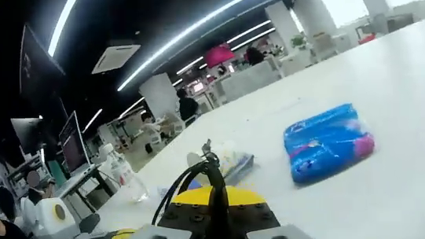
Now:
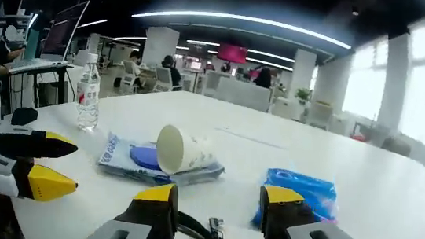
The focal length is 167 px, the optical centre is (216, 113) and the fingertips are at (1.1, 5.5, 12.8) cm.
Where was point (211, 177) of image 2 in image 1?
[248, 168]
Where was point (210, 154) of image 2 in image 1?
[233, 153]
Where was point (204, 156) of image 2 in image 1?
[228, 157]
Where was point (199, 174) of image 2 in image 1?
[237, 172]
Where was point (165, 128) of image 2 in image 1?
[188, 157]
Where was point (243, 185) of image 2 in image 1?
[279, 156]
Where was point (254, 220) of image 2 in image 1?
[297, 180]
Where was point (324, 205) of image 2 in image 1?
[350, 128]
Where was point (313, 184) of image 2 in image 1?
[329, 117]
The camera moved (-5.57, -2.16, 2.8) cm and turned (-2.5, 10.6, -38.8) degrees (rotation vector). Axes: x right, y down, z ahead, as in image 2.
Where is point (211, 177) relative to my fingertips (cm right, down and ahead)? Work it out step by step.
Match in image 1: (248, 168)
Lens distortion: small
Corrected for the turn = (248, 168) rotated by (2.5, -10.6, 38.8) degrees = (180, 158)
Shift in x = 180 - 211 = -31 px
Pixels from centre = 180 - 216 = -36 px
Depth = (focal length * move right - pixels from centre * move ahead) / shift = (167 * (-5.57) - (-36) * 2.8) / (-31) = (-930.19 - (-100.8)) / (-31) = -829.39 / (-31) = 26.8 cm
Right of the camera: about -0.9 cm
Down from the camera: about 10.7 cm
From the fingertips = (right, down, depth) - fingertips = (-0.9, 10.7, 26.8) - (1.1, 5.5, 12.8) = (-2.0, 5.2, 14.0) cm
Would closing now pinch that exact spot? no
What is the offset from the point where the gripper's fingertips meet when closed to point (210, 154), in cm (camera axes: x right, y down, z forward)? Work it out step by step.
Match in image 1: (233, 153)
Lens distortion: small
Corrected for the turn = (233, 153) rotated by (2.5, -10.6, 38.8) degrees = (178, 138)
Shift in x = 178 - 210 = -32 px
Pixels from centre = 178 - 216 = -38 px
Depth = (focal length * move right - pixels from centre * move ahead) / shift = (167 * (-5.57) - (-38) * 2.8) / (-32) = (-930.19 - (-106.4)) / (-32) = -823.79 / (-32) = 25.7 cm
Right of the camera: about -1.1 cm
Down from the camera: about 6.4 cm
From the fingertips = (right, down, depth) - fingertips = (-1.1, 6.4, 25.7) - (1.1, 5.5, 12.8) = (-2.2, 0.9, 12.9) cm
Would closing now pinch that exact spot? no
